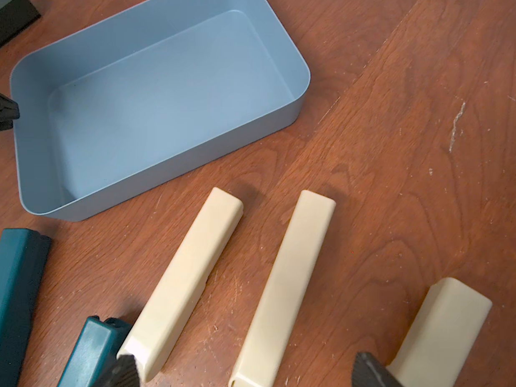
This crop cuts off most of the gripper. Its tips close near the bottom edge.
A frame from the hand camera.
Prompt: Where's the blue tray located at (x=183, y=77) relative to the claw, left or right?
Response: left

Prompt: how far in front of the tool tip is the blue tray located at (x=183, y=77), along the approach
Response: 10.7in

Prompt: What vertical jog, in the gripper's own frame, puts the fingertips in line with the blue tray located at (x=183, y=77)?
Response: up 3.0in

